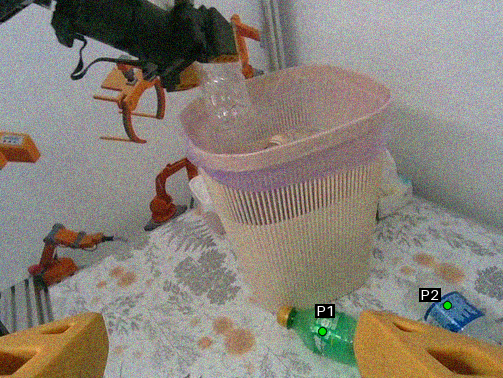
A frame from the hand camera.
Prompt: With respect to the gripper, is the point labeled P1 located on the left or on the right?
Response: Right.

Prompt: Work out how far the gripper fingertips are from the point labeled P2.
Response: Around 436 millimetres.

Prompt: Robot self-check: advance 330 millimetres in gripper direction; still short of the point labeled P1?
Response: No.

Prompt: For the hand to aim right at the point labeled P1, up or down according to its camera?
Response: Down.

